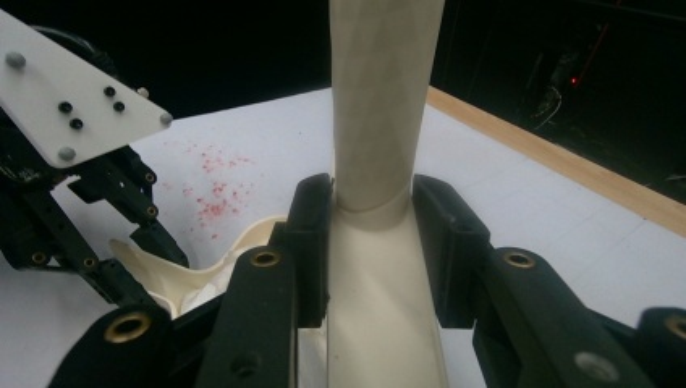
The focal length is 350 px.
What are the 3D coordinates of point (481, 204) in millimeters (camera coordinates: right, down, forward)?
(129, 9, 324)

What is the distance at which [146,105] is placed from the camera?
0.171 metres

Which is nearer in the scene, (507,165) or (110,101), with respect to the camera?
(110,101)

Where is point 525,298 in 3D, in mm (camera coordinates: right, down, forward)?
(32, 18, 61)

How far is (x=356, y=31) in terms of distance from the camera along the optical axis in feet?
0.222

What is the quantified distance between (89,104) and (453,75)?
1415 mm

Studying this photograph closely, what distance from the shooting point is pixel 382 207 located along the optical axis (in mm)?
97

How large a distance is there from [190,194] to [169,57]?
0.445 metres

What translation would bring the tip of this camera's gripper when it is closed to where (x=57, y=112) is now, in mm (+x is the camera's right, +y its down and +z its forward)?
(-122, -41, 26)

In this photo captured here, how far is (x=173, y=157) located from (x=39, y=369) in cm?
21.5

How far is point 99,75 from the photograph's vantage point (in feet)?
0.503

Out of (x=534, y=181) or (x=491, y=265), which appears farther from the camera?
(x=534, y=181)

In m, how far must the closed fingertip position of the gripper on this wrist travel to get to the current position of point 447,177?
0.264

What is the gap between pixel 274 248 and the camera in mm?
76

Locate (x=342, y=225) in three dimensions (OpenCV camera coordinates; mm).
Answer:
(0, 9, 100)

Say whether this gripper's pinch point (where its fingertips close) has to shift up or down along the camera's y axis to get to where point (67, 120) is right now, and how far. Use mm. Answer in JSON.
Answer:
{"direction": "up", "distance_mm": 38}

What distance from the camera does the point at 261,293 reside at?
63 mm

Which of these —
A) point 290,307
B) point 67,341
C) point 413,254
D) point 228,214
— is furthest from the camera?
point 228,214

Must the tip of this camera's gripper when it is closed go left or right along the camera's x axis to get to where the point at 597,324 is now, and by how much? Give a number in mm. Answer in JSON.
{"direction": "right", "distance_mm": 32}

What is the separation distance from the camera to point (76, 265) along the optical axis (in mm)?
184

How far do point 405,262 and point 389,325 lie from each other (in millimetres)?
18

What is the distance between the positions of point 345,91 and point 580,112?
197.5 cm

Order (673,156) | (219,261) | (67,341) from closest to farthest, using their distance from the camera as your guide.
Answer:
(67,341) < (219,261) < (673,156)

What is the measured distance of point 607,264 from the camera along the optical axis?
0.274 meters

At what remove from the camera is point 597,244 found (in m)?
0.290

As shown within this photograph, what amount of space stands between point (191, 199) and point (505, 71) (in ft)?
4.710

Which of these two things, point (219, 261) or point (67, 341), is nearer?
point (67, 341)
